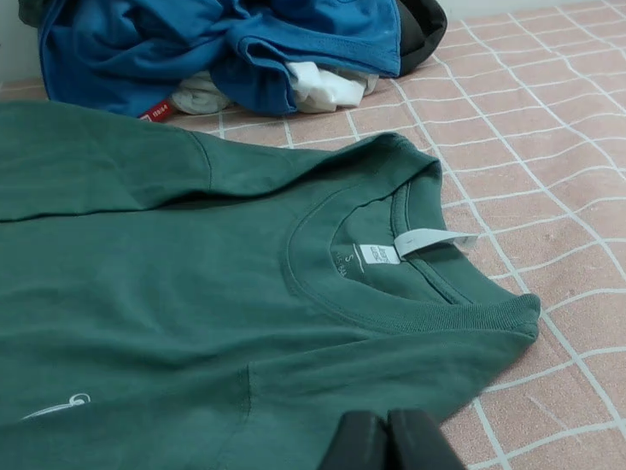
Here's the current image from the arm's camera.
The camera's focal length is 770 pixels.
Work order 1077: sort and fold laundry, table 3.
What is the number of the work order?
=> The work order number is 1077.
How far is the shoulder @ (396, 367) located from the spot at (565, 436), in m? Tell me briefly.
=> Straight line: 0.083 metres.
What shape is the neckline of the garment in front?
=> The neckline is rounded.
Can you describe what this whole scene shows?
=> A green shirt lies spread out on a pinkish surface with a white grid pattern. Behind it is a pile of other clothes, including blue, white and black fabric. The dark tips of a gripper show at the bottom edge.
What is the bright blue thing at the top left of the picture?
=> It is a crumpled piece of blue clothing or fabric in a pile.
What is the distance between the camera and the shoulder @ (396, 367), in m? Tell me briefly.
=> That's 0.360 metres.
